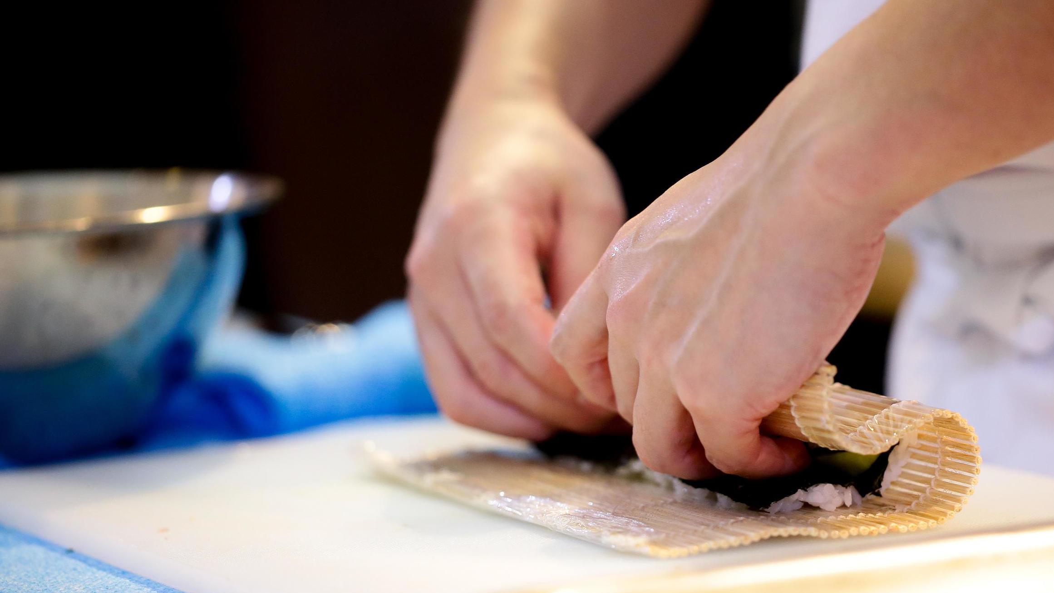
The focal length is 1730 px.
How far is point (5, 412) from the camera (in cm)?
75.2
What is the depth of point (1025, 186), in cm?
70.1
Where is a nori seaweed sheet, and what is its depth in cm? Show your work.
Pixel: (734, 483)
Endpoints: (534, 446), (878, 481)
Apparent span = √((878 − 534)² + (481 − 446)²) = 346 px
True span ≈ 12.5 cm
Depth = focal length × true span ÷ apparent span = 1730 × 12.5 ÷ 346 = 62.5 cm
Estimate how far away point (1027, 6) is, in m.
0.501
